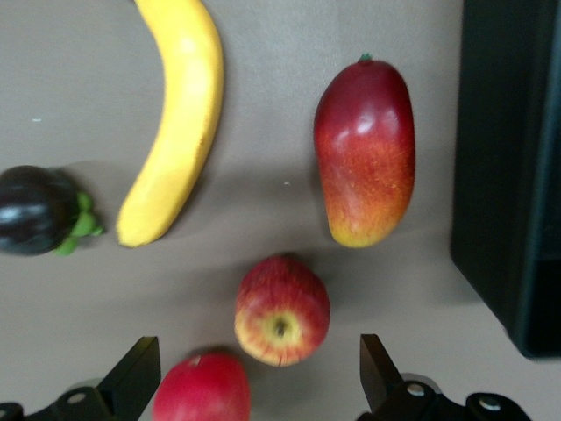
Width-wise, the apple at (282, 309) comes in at 6.4 cm.
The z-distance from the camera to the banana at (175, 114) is 21.0 cm.
